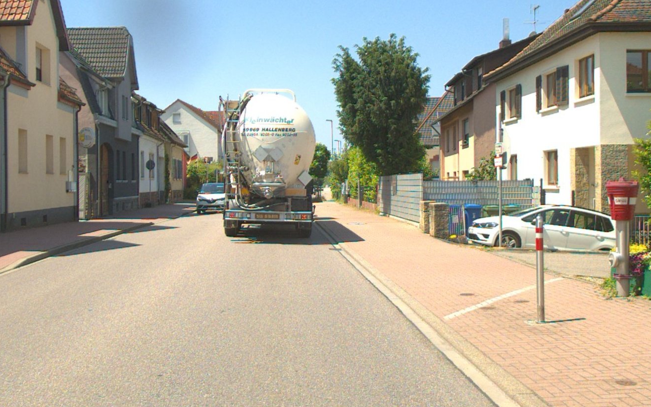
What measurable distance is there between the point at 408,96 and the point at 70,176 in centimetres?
1398

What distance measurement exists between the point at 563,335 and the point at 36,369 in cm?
490

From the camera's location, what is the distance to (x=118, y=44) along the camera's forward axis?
4186 centimetres

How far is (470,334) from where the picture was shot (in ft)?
26.4

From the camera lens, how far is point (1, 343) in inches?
307

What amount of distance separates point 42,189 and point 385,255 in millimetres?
15275

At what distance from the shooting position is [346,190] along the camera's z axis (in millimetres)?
57553

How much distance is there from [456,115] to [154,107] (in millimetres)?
20442

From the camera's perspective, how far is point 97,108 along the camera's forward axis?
36.9m

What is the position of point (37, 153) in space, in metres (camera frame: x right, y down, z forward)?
(-9.81, -1.61, 26.92)

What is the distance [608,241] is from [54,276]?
48.5 ft

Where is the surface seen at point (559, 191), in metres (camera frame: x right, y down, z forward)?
(8.26, -0.42, 28.47)

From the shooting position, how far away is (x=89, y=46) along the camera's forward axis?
41665 millimetres

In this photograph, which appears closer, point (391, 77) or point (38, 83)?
point (38, 83)

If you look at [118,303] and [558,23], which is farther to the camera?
[558,23]

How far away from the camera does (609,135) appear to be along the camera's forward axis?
2477 centimetres

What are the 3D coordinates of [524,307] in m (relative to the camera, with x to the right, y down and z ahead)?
(2.33, 1.16, 9.54)

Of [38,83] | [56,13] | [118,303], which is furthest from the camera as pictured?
[56,13]

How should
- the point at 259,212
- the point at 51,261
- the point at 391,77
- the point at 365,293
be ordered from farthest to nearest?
the point at 391,77
the point at 259,212
the point at 51,261
the point at 365,293

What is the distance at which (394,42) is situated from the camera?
110 ft

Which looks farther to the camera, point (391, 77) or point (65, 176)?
point (391, 77)

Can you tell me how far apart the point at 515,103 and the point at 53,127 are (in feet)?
62.8

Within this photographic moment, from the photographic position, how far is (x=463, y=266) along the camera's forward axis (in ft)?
47.6
